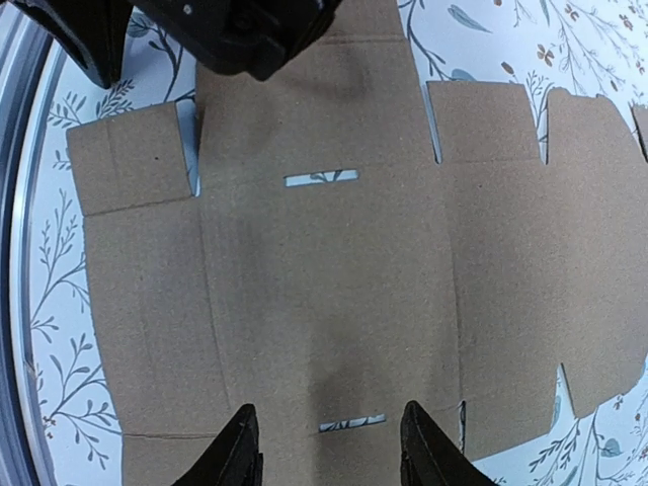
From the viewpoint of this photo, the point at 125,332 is 12.9 cm away.
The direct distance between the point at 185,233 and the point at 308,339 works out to 6.6 cm.
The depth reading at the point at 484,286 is 14.3 cm.
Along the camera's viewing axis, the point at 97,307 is 12.9 cm out.
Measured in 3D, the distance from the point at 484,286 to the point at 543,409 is 8.3 cm.
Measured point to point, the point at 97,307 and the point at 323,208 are 10.9 cm apart.
